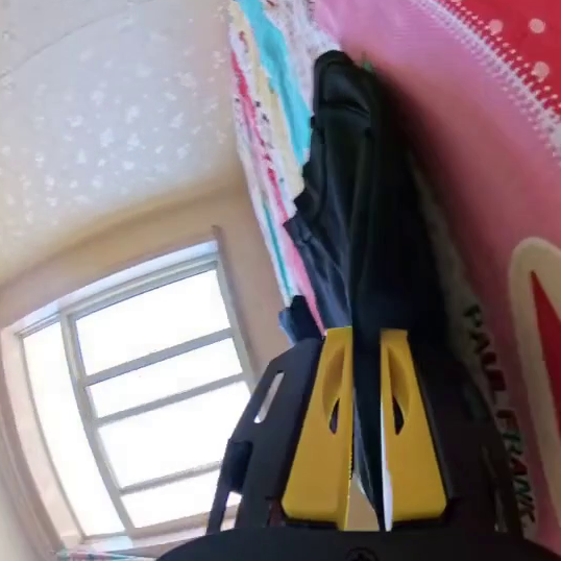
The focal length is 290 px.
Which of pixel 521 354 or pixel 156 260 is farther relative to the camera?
pixel 156 260

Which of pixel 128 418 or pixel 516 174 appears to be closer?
pixel 516 174

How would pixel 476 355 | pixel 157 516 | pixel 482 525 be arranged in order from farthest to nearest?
1. pixel 157 516
2. pixel 476 355
3. pixel 482 525

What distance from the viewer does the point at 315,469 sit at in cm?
6.1

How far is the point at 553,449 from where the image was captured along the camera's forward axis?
93mm

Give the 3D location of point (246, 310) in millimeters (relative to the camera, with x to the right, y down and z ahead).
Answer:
(-212, 177, 1821)

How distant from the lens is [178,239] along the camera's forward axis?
6.545 feet

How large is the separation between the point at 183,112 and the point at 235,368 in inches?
60.78

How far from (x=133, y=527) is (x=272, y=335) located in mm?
1861

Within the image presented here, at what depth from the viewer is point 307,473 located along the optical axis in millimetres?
60

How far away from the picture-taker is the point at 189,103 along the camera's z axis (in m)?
1.31

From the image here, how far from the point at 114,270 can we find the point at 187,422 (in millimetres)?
1158

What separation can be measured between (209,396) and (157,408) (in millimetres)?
395

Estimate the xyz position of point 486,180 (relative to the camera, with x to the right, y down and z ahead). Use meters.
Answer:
(0.100, -0.057, 0.122)

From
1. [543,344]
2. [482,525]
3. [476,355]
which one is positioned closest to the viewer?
[482,525]

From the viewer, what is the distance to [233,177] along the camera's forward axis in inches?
77.33

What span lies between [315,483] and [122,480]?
2.50 metres

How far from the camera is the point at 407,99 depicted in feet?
0.54

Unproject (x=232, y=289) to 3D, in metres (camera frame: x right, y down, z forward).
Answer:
(-0.307, 0.050, 1.864)

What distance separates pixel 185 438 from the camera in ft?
5.97

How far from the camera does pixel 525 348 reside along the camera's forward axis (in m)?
0.12

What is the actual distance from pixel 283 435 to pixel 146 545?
2423mm

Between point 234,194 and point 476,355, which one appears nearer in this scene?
point 476,355
